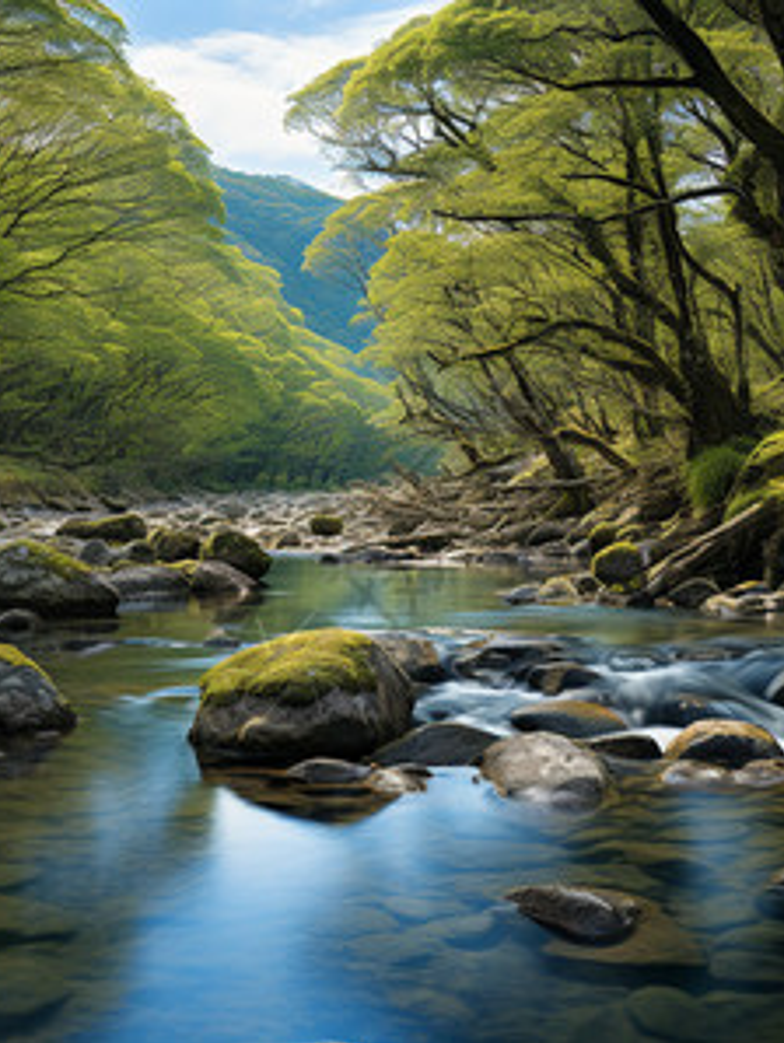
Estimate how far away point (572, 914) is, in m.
2.764
